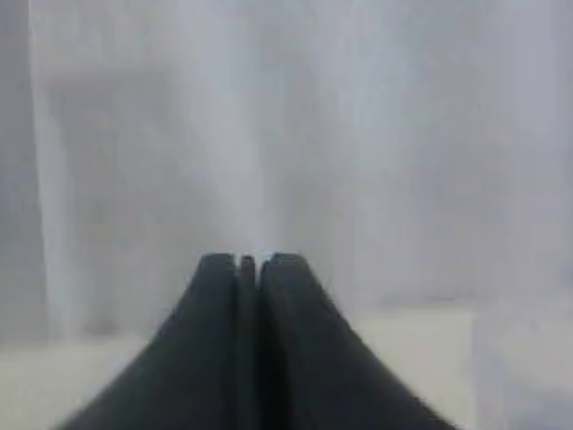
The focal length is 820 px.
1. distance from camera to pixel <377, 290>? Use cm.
It's 69 centimetres away.
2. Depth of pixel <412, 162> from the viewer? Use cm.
70 centimetres from the camera.
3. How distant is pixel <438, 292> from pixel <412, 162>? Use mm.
110 millimetres or so.
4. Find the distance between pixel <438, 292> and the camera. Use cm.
Somewhere near 69 centimetres.
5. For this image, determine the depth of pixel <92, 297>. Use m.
Looks like 0.72 metres.
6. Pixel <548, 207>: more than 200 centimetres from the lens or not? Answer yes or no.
no
